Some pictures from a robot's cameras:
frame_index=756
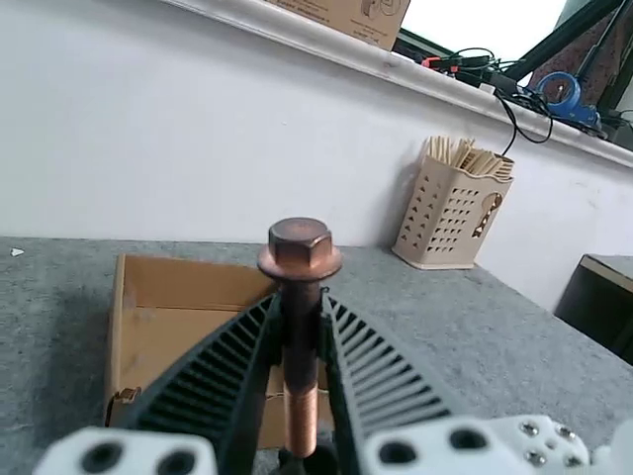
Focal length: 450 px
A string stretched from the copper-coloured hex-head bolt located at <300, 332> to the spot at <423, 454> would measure 5.1 cm.
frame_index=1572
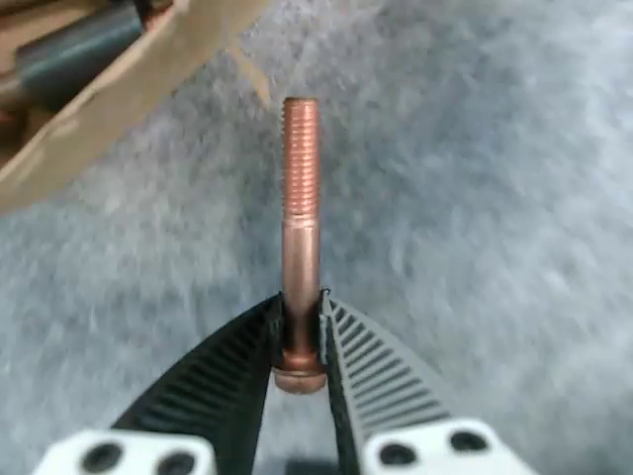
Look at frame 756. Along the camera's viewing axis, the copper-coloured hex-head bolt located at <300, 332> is 11.8 cm out.
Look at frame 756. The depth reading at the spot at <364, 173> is 63.0 cm.
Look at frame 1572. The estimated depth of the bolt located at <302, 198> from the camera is 12.0 cm.
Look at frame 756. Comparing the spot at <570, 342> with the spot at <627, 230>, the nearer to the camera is the spot at <570, 342>.
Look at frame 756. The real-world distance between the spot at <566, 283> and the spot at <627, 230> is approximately 22.2 cm.
